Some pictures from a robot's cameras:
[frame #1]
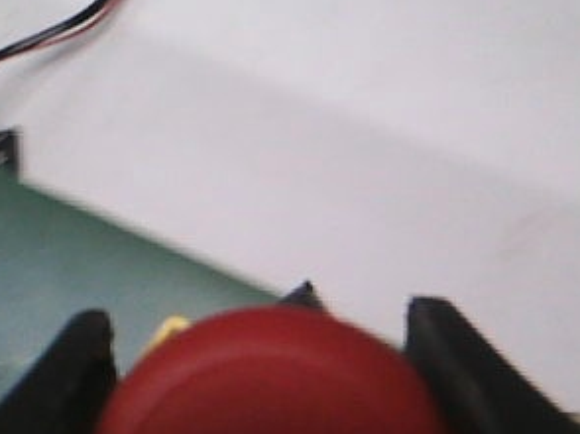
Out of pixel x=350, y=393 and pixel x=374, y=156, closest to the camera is pixel x=350, y=393.
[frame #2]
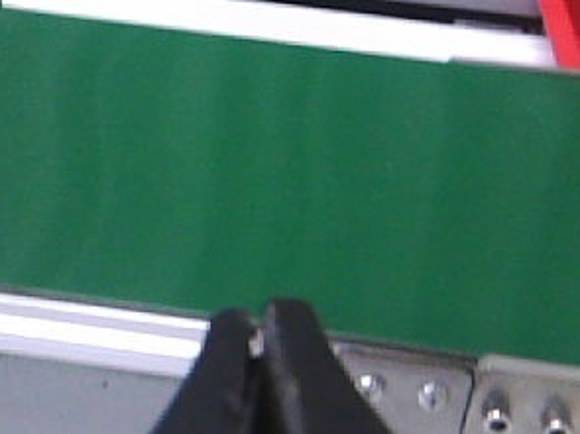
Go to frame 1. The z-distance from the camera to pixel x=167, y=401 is 9 cm.
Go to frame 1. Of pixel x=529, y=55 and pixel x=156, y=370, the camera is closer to pixel x=156, y=370.
